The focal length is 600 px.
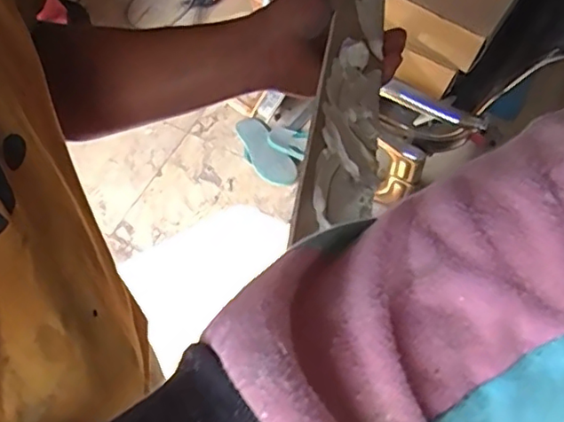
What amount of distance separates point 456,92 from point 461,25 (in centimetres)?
22.7

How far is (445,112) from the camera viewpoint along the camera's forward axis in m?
1.201

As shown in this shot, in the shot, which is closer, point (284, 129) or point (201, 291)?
point (201, 291)

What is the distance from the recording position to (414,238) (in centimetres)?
15.7

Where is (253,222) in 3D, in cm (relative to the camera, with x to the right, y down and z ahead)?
(-8.1, 3.1, 169.2)

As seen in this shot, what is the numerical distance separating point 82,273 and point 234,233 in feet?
4.277

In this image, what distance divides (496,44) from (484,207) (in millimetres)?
1202

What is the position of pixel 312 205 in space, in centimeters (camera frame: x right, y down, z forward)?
(1.7, -0.3, 33.9)

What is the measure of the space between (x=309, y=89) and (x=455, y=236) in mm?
346

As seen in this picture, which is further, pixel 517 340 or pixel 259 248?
pixel 259 248

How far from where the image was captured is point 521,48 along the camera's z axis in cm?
119.1

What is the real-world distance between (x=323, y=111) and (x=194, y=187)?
4.397ft

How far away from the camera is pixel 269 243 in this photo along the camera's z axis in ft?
5.515

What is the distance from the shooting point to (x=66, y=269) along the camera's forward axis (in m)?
0.364

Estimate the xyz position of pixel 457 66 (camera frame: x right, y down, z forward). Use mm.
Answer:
(350, -290, 1207)

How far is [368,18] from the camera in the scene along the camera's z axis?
0.544 meters

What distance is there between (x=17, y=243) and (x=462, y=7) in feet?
3.506

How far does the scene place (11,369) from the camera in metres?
0.334

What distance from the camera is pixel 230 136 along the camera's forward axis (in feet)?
5.934

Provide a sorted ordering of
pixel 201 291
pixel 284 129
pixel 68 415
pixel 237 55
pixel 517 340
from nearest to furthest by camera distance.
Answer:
1. pixel 517 340
2. pixel 68 415
3. pixel 237 55
4. pixel 201 291
5. pixel 284 129

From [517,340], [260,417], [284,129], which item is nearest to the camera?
[260,417]

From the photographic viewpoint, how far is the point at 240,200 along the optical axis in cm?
170.4

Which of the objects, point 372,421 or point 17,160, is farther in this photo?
point 17,160
